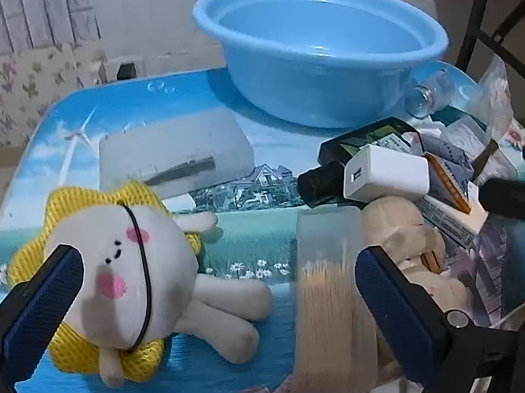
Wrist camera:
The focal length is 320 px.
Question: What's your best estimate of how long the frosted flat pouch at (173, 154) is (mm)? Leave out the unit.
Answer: 111

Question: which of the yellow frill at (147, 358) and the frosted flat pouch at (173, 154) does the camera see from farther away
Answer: frosted flat pouch

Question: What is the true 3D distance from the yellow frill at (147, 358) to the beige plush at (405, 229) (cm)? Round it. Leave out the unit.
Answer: 15

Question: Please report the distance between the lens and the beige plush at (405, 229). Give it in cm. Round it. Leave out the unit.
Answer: 15

